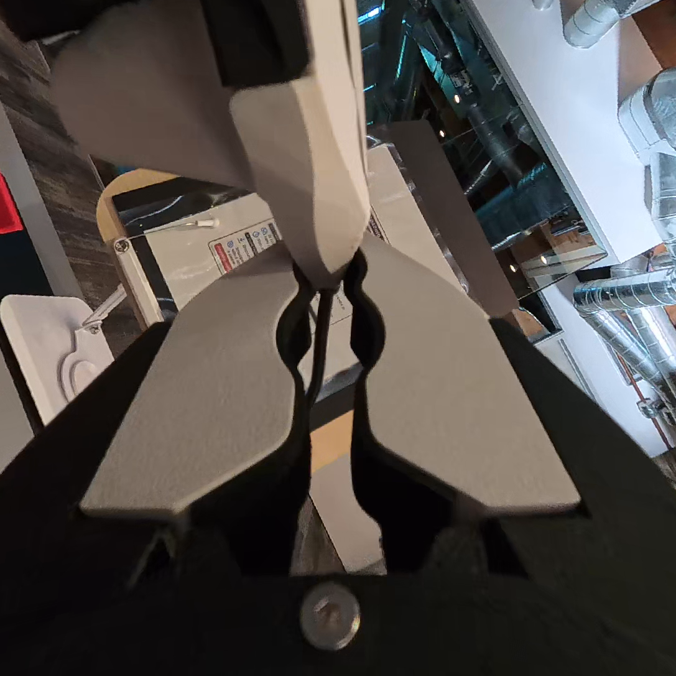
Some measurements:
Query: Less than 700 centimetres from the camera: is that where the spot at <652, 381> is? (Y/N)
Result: Y.
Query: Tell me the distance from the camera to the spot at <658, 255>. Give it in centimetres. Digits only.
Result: 319.9
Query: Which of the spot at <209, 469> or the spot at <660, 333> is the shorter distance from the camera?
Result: spot at <209, 469>
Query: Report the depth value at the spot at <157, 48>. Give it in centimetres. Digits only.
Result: 8.0
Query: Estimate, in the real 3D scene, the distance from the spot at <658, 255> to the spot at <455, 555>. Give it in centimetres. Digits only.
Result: 379.9
